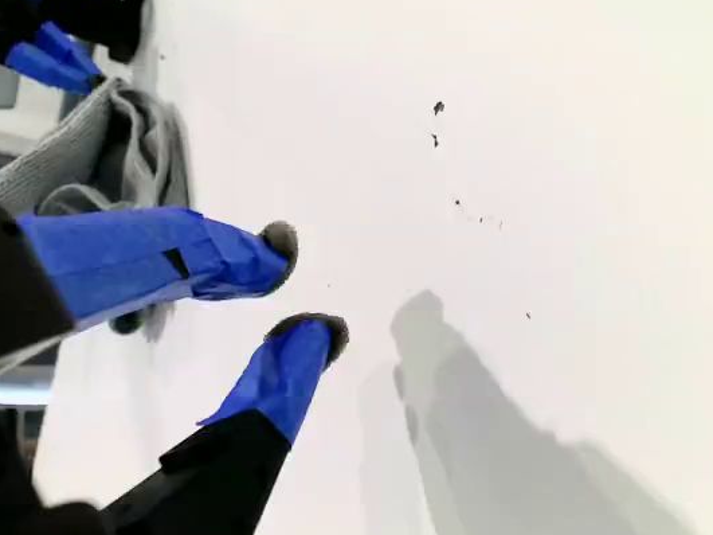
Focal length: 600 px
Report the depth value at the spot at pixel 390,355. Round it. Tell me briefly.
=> Depth: 0.16 metres.
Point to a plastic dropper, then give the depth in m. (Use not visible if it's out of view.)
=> not visible
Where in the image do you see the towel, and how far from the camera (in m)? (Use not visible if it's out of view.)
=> 106,145, 0.41 metres
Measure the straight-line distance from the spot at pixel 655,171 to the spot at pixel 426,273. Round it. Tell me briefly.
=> About 0.06 metres, straight-line.
